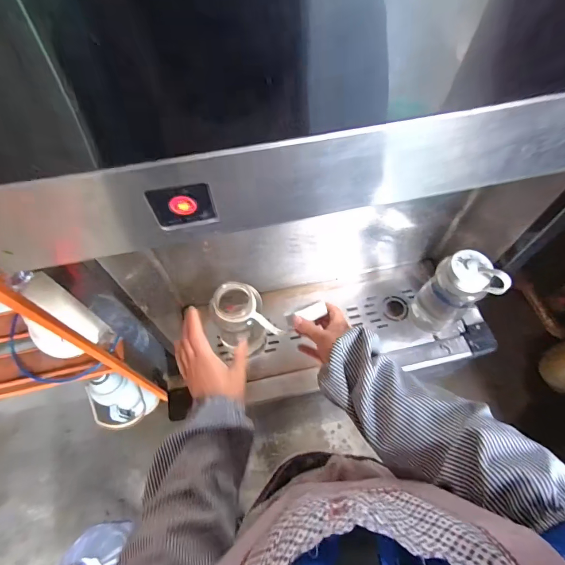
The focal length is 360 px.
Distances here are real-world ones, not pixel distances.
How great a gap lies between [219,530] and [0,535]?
128.3 cm

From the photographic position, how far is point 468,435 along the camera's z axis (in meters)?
0.34

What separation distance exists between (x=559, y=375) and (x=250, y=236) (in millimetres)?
1240

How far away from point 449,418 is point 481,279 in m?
0.29

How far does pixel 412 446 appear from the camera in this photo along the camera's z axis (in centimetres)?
37.1

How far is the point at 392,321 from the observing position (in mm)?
727

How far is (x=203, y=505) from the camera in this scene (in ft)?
1.25

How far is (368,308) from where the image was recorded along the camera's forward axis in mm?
744

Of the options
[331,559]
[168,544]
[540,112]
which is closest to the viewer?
[331,559]

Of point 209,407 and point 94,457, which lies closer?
point 209,407

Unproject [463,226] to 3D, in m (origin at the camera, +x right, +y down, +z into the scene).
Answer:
(0.337, -0.104, 0.664)

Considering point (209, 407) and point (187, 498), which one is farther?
point (209, 407)

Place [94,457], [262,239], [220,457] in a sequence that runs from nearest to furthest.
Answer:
[220,457]
[262,239]
[94,457]

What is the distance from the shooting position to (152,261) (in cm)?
59.8

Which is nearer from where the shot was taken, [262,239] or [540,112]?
[540,112]

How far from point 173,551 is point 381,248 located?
0.67 meters

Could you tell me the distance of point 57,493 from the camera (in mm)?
1288

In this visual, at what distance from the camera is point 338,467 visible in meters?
0.46

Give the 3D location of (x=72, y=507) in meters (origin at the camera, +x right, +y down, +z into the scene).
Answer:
(-0.757, 0.811, 1.285)

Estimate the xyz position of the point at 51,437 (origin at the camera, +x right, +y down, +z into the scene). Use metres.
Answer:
(-0.863, 0.578, 1.330)

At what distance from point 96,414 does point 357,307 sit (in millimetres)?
937

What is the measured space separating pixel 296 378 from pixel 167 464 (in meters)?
0.31

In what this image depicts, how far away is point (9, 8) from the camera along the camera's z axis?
1.583 feet
